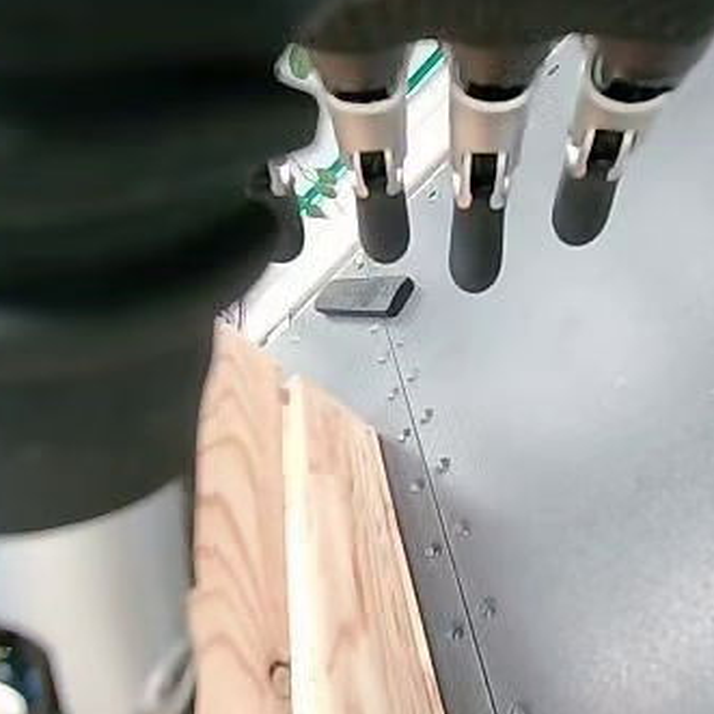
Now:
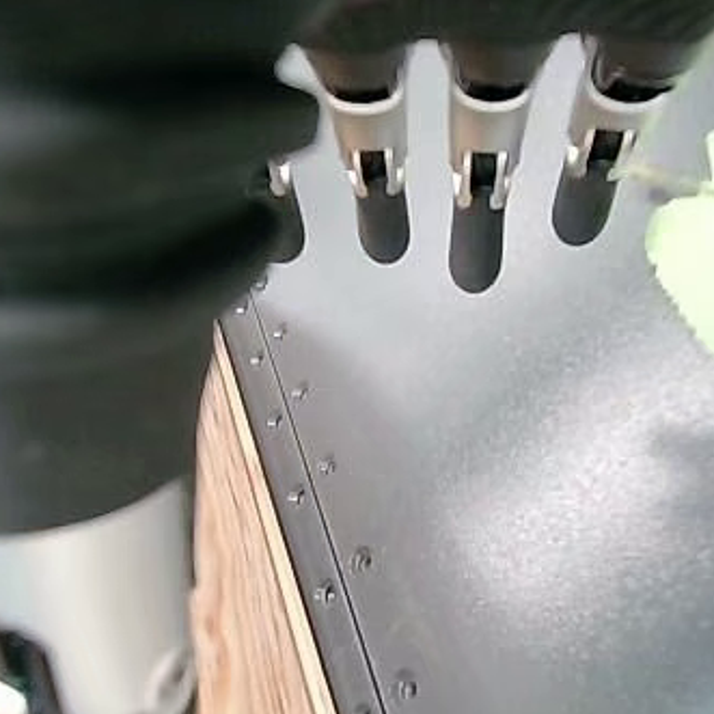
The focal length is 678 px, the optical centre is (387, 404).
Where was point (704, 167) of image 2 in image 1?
out of view
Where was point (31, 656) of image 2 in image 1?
on the gripper
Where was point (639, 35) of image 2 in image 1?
on the gripper
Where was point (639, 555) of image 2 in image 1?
out of view
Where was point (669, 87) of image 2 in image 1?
on the gripper
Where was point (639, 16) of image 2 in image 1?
on the gripper
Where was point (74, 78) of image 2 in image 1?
on the gripper
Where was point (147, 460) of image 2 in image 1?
on the gripper
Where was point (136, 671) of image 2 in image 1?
on the gripper
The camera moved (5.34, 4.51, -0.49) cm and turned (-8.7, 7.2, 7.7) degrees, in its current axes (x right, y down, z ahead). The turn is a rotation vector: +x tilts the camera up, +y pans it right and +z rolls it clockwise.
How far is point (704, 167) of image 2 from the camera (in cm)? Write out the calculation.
Match in image 1: out of view, so can't triangulate
Depth by eye ≈ 19.9 cm
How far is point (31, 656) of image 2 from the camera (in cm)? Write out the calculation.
Match in image 1: it moves with the camera, so can't triangulate
Depth by eye ≈ 6.4 cm
